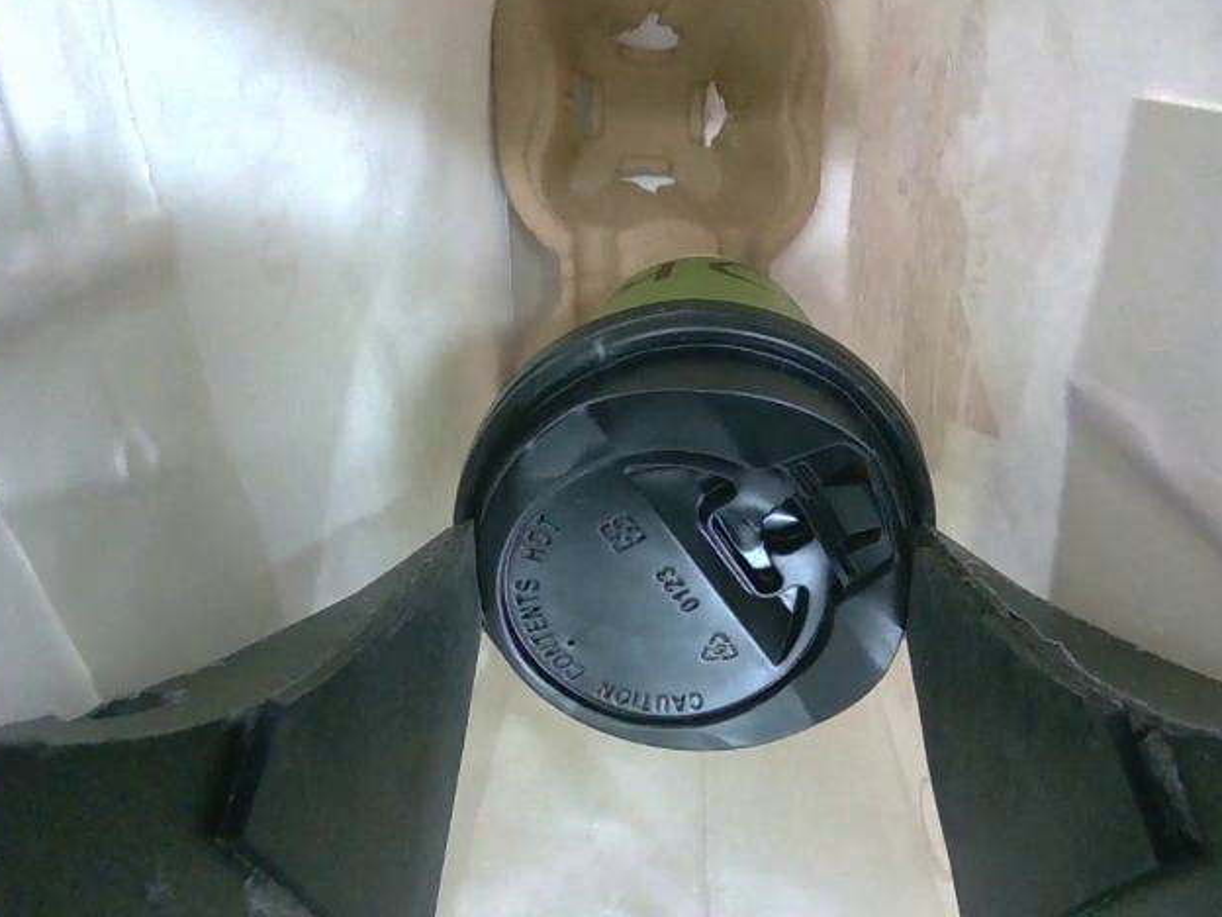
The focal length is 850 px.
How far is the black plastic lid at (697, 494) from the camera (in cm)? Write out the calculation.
Physical span ~ 8.0 cm
Endpoints: (637, 739), (744, 309)
Apparent span = sqrt((744 - 637)**2 + (739 - 309)**2) = 443 px
Depth = focal length * physical span / apparent span = 850 * 8.0 / 443 = 15.3 cm
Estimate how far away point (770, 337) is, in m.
0.141
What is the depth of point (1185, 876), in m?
0.063
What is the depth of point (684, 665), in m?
0.151
